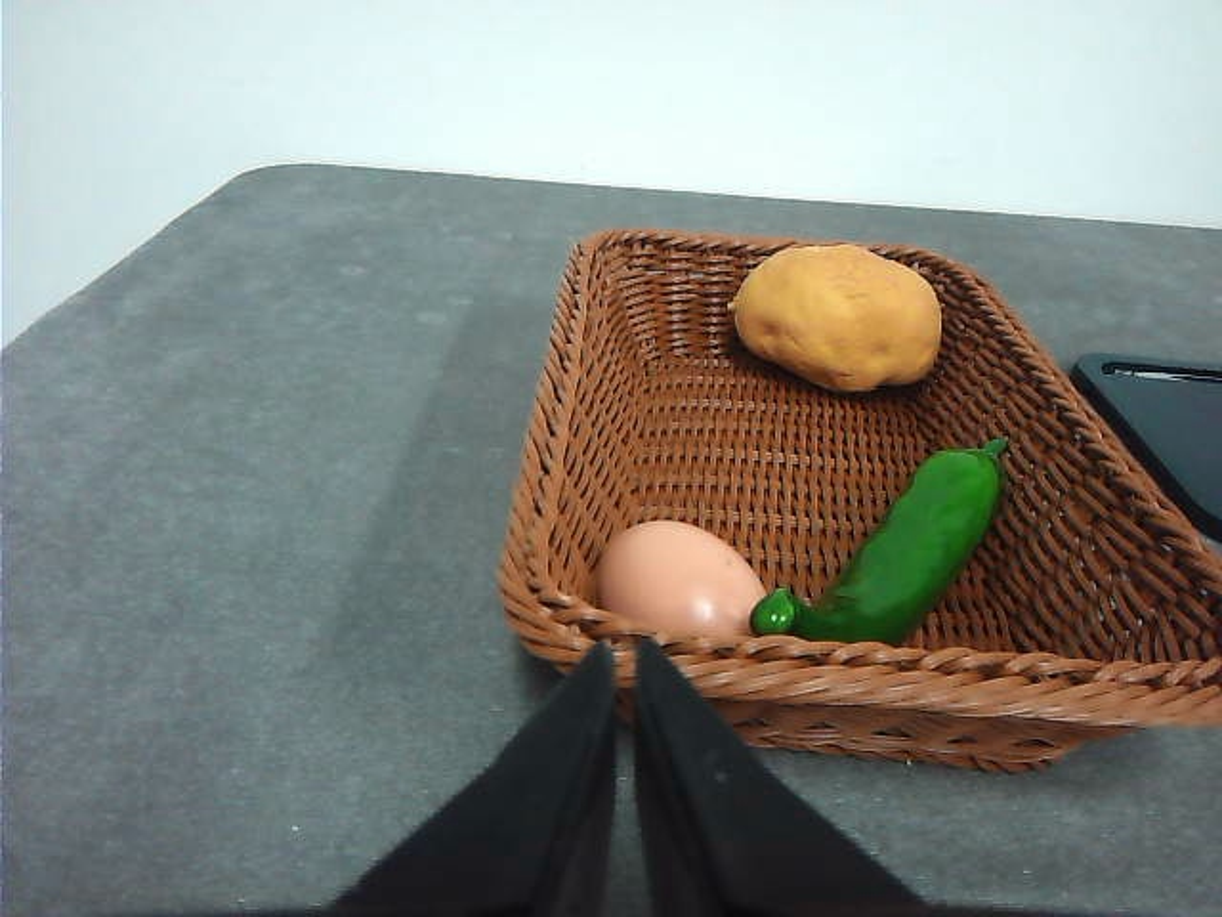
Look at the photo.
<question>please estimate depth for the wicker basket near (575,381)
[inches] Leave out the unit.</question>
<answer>12.1</answer>
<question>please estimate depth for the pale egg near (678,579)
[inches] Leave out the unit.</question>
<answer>9.6</answer>
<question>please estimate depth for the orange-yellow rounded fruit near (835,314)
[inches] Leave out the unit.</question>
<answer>14.8</answer>
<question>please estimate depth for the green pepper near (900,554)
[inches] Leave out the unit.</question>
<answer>10.7</answer>
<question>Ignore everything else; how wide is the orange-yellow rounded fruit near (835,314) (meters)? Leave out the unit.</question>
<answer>0.064</answer>
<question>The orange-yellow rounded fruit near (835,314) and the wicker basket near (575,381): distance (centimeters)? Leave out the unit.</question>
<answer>13.3</answer>
